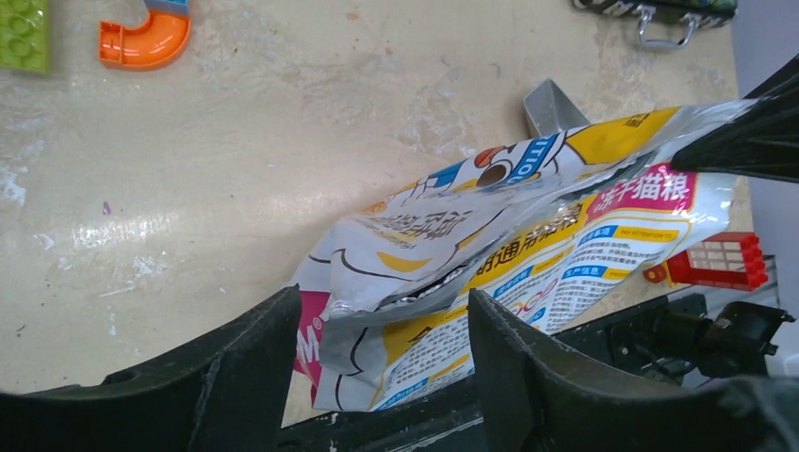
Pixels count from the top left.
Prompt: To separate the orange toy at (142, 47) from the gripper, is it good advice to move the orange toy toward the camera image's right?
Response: no

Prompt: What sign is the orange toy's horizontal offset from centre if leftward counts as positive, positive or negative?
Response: positive

